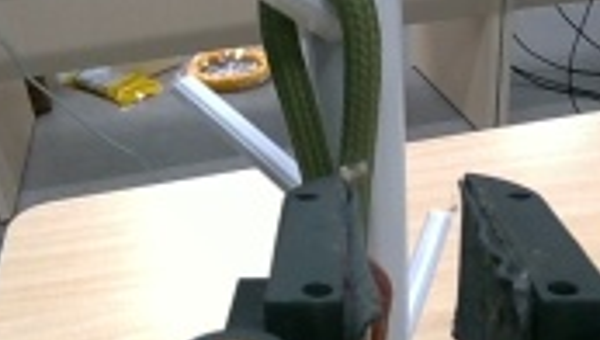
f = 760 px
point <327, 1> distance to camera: 12.4 centimetres
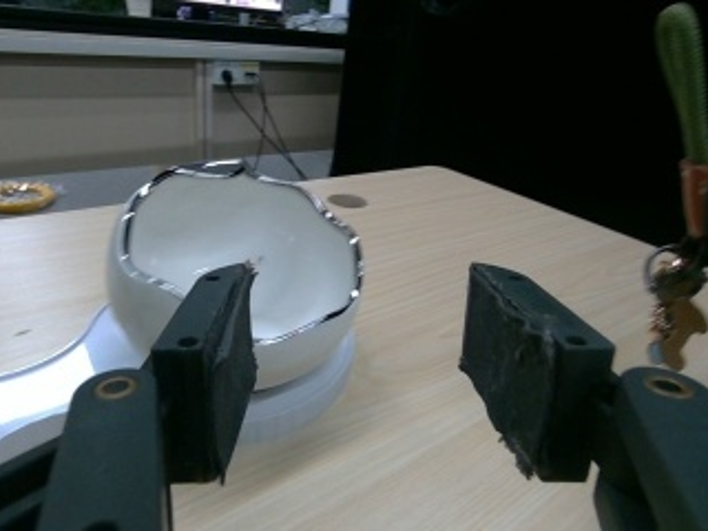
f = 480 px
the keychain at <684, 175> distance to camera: 23.1 centimetres
